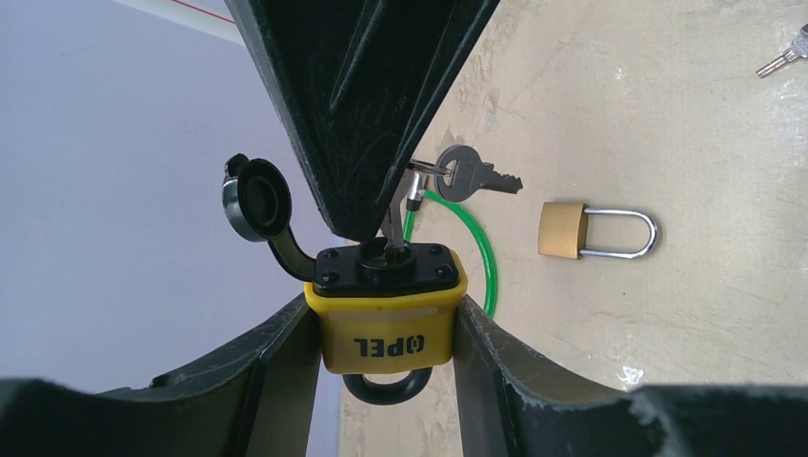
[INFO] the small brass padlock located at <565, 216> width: 4.6 cm.
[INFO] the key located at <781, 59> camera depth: 30.2 cm.
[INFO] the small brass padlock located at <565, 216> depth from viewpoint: 41.3 cm.
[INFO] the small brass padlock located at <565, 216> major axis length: 11.0 cm.
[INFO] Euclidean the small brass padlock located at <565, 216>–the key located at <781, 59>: 19.8 cm.
